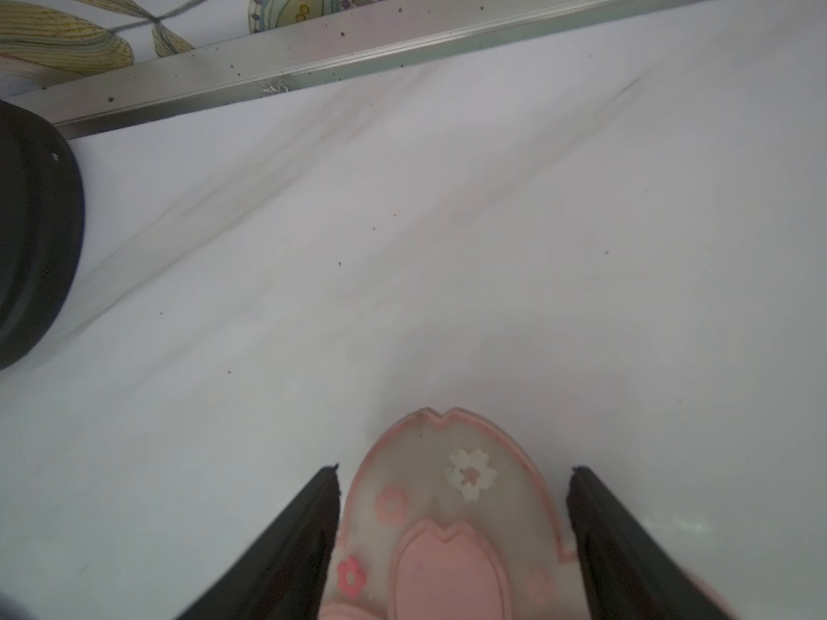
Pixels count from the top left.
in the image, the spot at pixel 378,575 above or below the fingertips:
below
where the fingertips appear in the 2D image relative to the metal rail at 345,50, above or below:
below
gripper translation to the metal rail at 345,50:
left by 4.1 cm, up by 10.6 cm, forward by 10.6 cm
